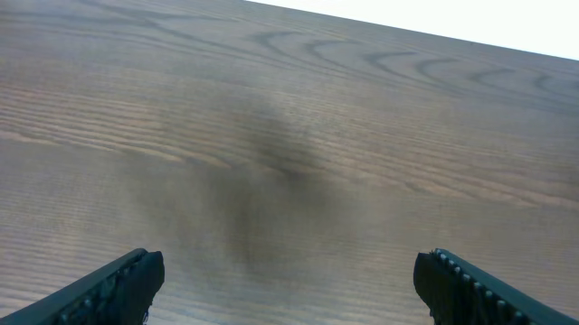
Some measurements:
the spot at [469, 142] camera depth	47 cm
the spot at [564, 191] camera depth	45 cm
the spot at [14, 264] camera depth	30 cm
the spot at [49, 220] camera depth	33 cm
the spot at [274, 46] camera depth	50 cm
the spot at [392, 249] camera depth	37 cm
